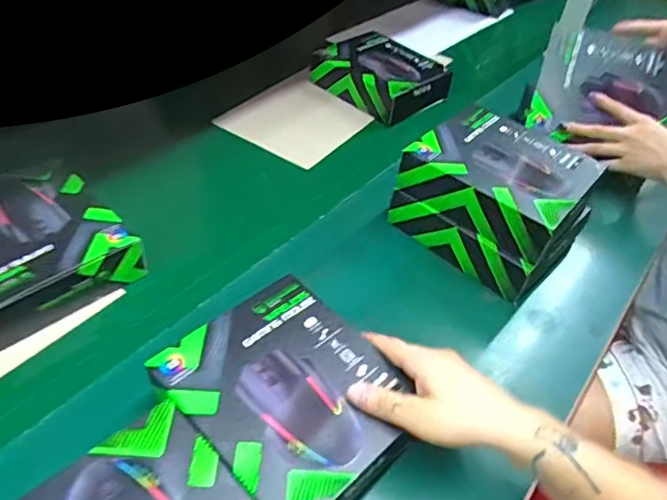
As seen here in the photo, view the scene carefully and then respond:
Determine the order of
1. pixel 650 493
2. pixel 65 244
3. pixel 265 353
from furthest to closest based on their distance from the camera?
pixel 65 244
pixel 265 353
pixel 650 493

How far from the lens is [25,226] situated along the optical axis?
0.532 m

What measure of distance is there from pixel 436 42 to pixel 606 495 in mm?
1090

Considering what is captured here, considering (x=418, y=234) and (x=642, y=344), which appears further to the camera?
(x=642, y=344)

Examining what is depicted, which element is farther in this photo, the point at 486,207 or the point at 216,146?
the point at 216,146

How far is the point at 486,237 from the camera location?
57.1 cm

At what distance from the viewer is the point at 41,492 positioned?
35.8 centimetres

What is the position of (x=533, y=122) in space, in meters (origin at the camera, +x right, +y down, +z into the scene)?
(0.275, -0.175, 0.733)

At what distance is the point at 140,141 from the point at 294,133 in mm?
213

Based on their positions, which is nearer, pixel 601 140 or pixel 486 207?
pixel 486 207

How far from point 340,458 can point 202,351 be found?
142 mm

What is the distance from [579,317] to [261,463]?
383mm

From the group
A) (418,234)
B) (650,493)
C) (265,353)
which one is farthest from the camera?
(418,234)

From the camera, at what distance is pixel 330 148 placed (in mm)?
761

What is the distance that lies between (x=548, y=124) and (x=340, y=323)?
460 millimetres

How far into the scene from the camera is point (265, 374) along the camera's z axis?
17.11 inches

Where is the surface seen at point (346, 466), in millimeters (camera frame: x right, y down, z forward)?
(9, 159, 393)

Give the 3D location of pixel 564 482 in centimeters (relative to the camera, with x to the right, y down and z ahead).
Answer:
(16.0, 16.1, 37.1)

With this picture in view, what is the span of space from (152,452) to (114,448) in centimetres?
2.7

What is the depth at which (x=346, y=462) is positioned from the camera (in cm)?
39.5

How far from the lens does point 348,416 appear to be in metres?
0.418

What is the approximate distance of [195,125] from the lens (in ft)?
2.512

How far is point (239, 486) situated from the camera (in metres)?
0.375
